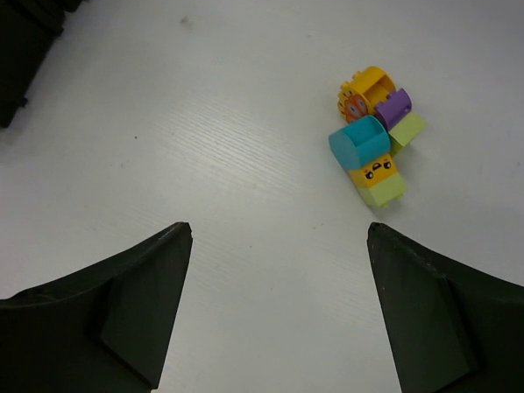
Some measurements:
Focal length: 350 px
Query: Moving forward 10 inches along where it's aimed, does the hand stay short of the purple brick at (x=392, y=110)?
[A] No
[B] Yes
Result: [A]
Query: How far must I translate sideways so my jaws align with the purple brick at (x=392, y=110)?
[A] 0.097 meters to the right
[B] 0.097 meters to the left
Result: [A]
